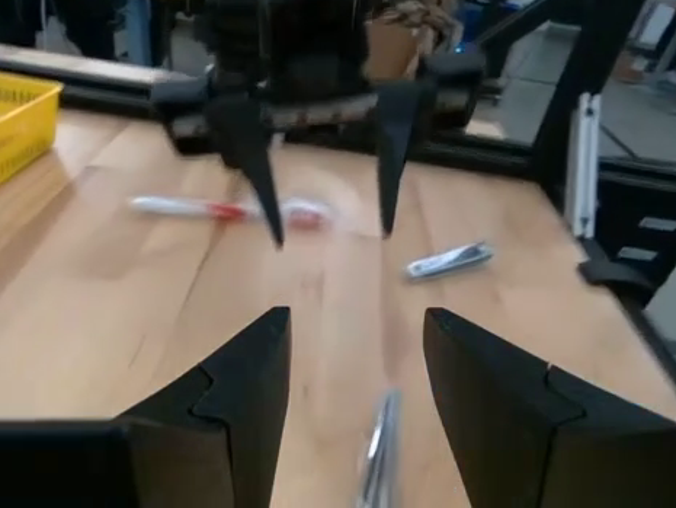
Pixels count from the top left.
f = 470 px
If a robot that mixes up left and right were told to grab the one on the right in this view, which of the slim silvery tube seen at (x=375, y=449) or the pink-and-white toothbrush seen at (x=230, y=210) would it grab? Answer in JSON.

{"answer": "the pink-and-white toothbrush"}

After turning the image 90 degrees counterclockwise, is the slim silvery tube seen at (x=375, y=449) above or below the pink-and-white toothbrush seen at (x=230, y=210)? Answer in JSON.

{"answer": "above"}

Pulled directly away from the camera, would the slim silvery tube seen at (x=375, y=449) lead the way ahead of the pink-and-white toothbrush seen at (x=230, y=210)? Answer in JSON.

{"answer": "no"}

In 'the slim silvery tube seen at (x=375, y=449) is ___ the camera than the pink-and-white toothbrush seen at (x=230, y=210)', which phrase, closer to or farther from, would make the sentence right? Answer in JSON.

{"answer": "closer to"}

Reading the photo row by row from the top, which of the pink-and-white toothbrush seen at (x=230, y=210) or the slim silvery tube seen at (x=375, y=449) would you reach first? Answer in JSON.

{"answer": "the pink-and-white toothbrush"}

